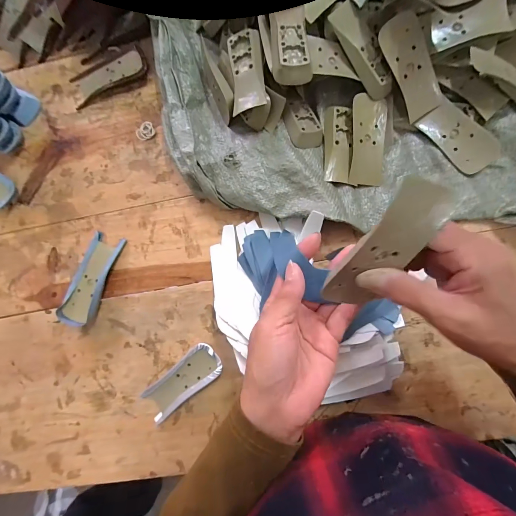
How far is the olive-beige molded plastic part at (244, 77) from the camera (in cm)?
33.5
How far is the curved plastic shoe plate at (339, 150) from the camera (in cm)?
34.8
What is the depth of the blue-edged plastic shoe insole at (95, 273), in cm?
38.1
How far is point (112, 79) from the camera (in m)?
0.395
